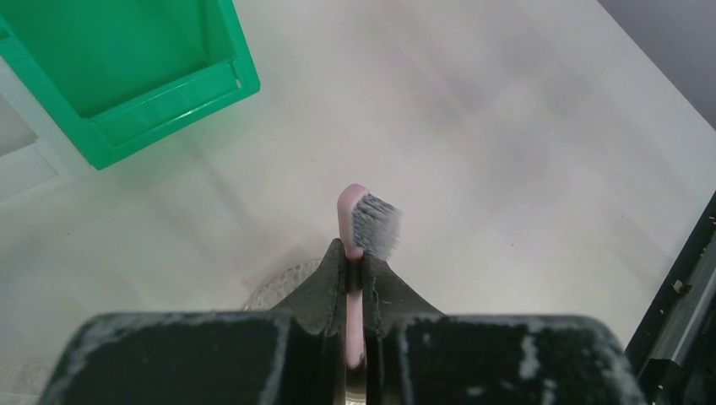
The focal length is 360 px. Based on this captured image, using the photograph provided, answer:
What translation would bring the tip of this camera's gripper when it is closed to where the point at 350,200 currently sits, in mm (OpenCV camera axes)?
(-1, -19, -49)

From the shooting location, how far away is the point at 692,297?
0.370 meters

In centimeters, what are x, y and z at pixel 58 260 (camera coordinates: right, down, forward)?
(-18.5, 3.5, 22.1)

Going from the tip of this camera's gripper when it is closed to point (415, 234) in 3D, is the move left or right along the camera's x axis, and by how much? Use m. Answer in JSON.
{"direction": "right", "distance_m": 0.047}

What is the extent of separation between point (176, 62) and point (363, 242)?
0.255 m

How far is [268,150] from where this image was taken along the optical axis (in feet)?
0.929

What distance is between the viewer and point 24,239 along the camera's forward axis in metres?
0.219

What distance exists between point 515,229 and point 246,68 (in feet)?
0.858

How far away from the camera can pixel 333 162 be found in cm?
29.7

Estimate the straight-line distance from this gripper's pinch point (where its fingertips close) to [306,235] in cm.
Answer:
12.8

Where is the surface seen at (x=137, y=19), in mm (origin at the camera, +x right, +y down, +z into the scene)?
(-175, -145, 282)

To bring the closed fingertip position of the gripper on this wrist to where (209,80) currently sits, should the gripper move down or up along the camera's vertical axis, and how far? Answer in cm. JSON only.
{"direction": "up", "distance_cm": 10.1}

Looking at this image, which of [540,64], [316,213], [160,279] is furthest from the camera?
[540,64]

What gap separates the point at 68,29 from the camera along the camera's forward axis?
264 millimetres

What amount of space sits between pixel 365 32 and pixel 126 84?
212 mm

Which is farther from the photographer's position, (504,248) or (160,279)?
(504,248)

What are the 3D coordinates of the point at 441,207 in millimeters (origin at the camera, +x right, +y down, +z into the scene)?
(70, 3, 313)

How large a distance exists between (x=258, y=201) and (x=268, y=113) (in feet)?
0.247

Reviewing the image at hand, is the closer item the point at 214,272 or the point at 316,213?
the point at 214,272

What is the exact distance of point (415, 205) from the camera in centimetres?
30.7

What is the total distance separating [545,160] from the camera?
36.7 cm

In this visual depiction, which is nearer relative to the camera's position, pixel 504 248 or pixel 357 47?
pixel 504 248

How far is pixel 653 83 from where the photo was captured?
467 millimetres

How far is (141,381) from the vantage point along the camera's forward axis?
3.0 cm

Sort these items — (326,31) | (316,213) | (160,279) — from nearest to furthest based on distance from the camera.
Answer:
(160,279)
(316,213)
(326,31)

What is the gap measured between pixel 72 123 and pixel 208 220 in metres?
0.095

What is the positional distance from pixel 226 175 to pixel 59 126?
0.099 metres
